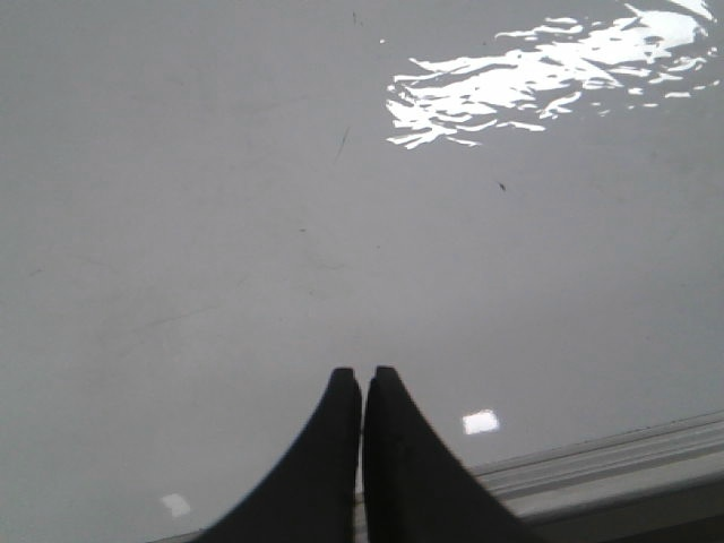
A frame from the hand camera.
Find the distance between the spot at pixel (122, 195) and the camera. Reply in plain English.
Roughly 0.22m.
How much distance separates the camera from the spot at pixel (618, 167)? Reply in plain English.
It's 0.21m away.
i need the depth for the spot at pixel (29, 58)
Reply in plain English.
Somewhere near 0.24m.
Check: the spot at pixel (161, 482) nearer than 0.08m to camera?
no
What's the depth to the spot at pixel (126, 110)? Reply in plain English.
Somewhere near 0.23m.
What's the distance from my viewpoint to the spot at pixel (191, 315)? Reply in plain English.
That's 0.21m.
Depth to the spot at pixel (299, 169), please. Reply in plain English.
0.22m.
